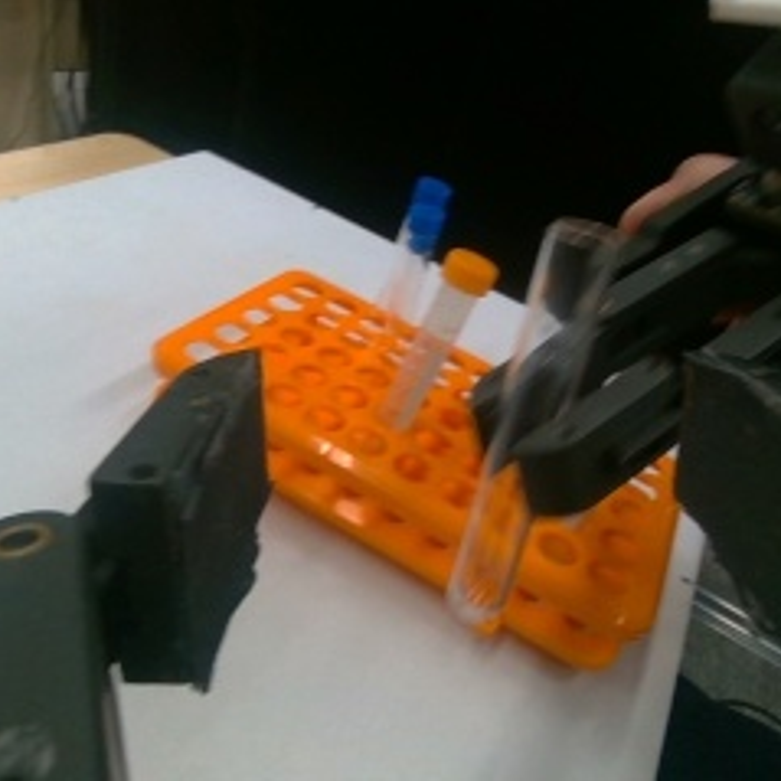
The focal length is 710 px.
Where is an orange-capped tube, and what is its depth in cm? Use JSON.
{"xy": [465, 269], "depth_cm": 28.2}
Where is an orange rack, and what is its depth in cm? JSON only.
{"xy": [380, 478], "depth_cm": 29.2}
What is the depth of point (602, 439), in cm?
14.9
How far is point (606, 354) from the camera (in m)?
0.182
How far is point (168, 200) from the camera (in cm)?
54.2
